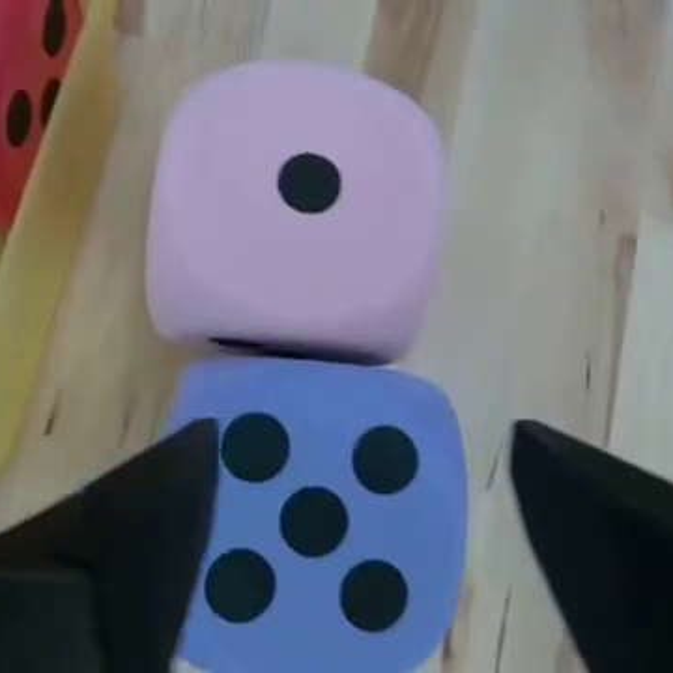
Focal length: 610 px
width of the purple foam cube at pixel (300, 262), in m? Just the number.
0.077
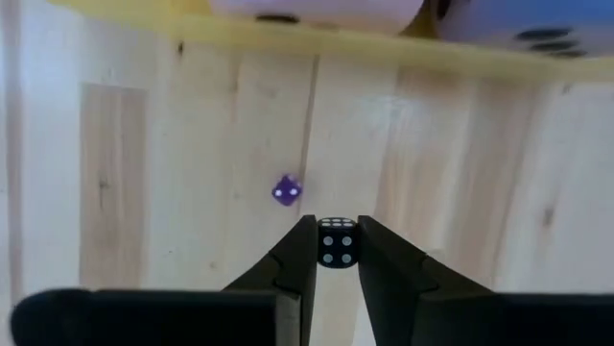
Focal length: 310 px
width of the tiny purple die at pixel (286, 190), in m? Just the number.
0.013
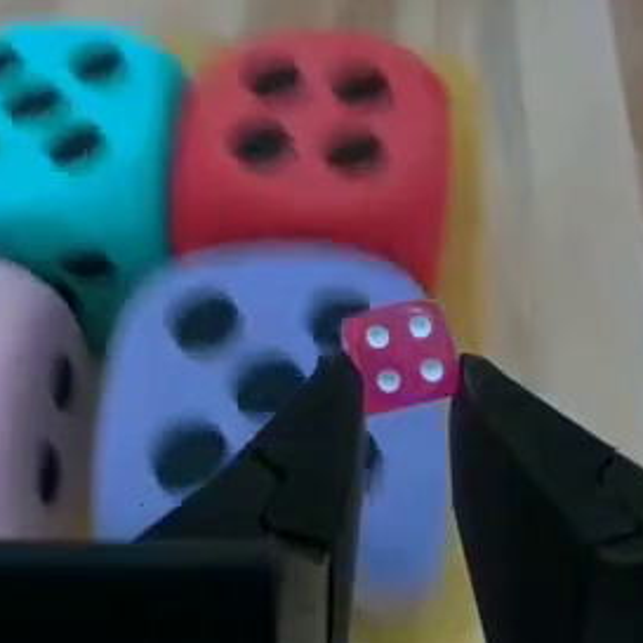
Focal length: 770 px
width of the tiny red die at pixel (401, 356), in m? Just the number.
0.013
